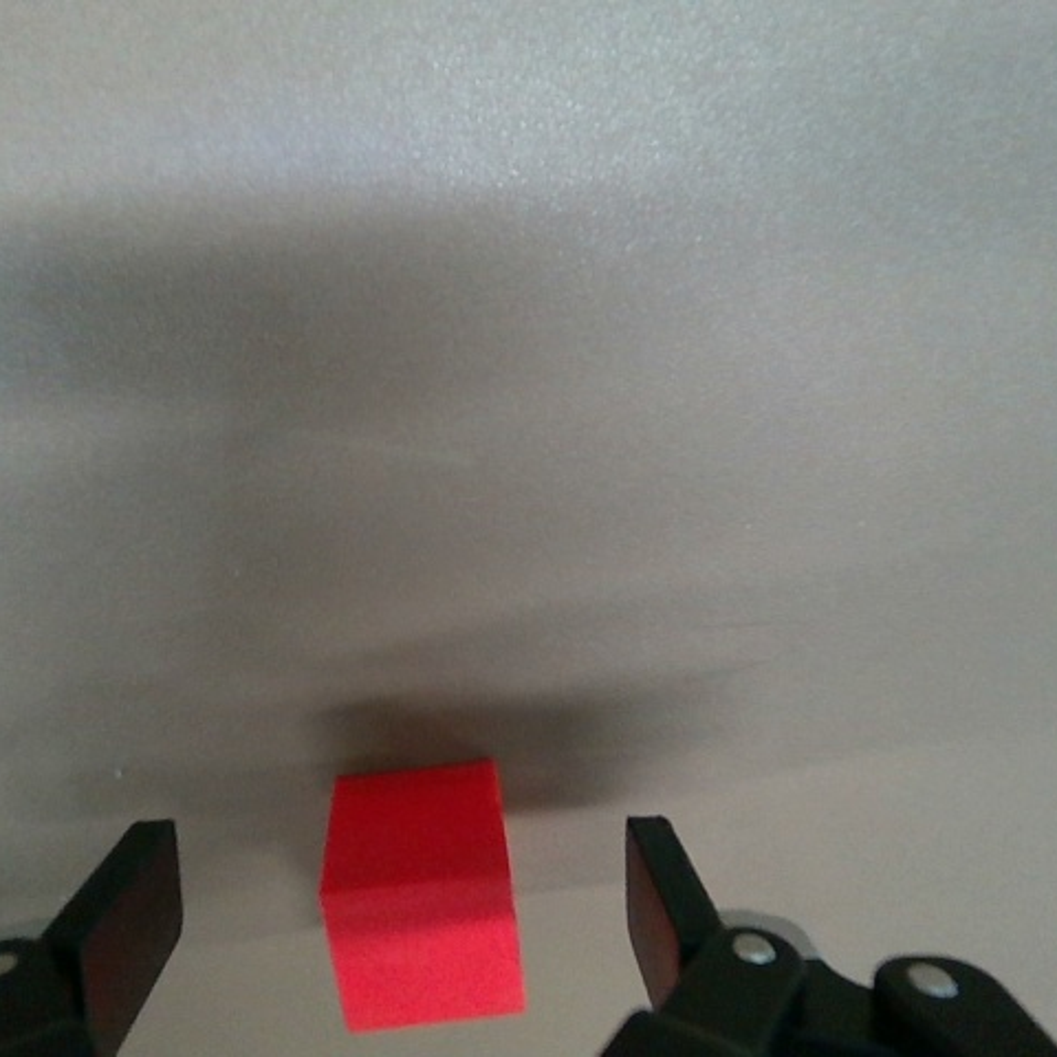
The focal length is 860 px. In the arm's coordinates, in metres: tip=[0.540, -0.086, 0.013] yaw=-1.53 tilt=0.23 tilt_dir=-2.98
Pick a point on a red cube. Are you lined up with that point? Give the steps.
Red cube: at (417, 875)
Spot straight below the gripper: (402, 842)
Error right in the image ~ 0.003 m
Error up in the image ~ 0.000 m
Image right, in the arm's axes = (cos(yaw), sin(yaw)) = (cos(-1.53), sin(-1.53)) = (0.041, -0.999)
Image up, in the arm's axes = (-sin(yaw), cos(yaw)) = (0.999, 0.041)
Move = error right * image right + error up * image up = 0.003 * (0.041, -0.999) + 0.000 * (0.999, 0.041) = (0.000, -0.003) m
Target = tip + move = (0.540, -0.086) + (0.000, -0.003) = (0.540, -0.089) m
Length of the move = sqrt(0.000**2 + (-0.003)**2) = 0.003 m
Lined up (within 0.02 m)? 0.003 < 0.02, so yes
